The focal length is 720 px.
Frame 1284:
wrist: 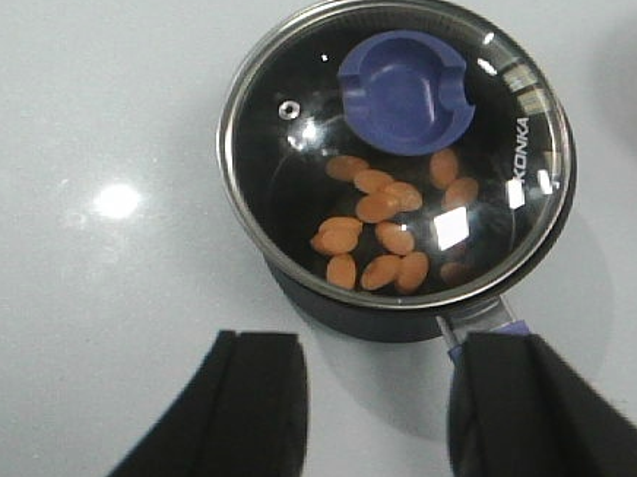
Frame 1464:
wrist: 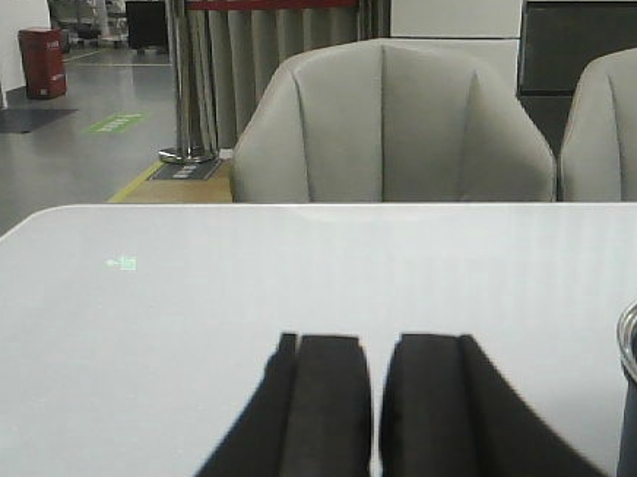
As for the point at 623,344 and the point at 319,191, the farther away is the point at 319,191.
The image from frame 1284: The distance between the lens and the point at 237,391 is 10.7 cm.
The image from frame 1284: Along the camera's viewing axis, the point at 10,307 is 42.4 cm out.
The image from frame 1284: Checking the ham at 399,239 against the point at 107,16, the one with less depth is the ham at 399,239.
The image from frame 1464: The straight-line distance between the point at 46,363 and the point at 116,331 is 6.1 cm.
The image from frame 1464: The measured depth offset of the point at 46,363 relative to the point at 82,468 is 12.1 cm.
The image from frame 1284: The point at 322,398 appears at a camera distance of 40.0 cm.
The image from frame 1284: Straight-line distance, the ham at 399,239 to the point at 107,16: 27.5 cm.
